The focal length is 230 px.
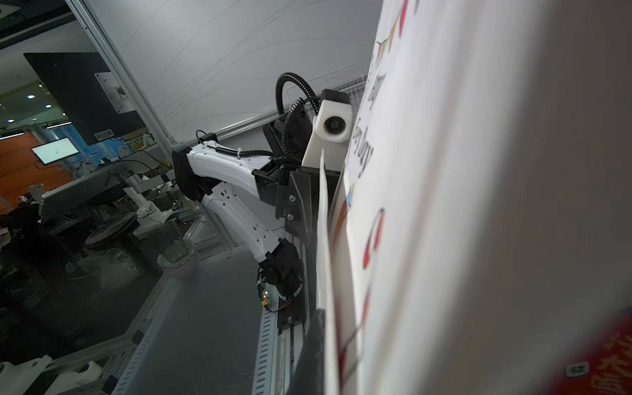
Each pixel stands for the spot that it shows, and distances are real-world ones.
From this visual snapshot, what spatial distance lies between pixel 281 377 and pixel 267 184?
366 millimetres

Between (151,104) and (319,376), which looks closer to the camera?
(319,376)

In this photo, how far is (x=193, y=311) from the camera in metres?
0.695

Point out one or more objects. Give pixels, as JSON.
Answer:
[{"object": "bag", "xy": [449, 205]}]

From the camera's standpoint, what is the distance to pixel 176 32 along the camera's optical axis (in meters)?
0.624

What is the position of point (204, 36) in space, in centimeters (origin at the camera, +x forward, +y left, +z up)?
(63.1, 30.5, 41.2)

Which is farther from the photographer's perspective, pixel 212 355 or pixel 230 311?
pixel 230 311

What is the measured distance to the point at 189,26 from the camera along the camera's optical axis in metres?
0.620

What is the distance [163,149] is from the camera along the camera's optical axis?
0.754 meters

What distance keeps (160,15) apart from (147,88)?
186 millimetres

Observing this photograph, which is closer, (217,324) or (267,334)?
(267,334)

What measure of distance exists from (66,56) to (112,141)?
223mm

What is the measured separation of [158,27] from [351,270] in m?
0.816

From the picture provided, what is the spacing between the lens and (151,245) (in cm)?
80.4

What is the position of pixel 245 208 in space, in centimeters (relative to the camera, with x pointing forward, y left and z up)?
(53.0, 15.9, -2.2)

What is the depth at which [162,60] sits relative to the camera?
65.2cm

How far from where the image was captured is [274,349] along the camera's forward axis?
51.8 cm

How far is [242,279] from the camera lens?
0.738 m
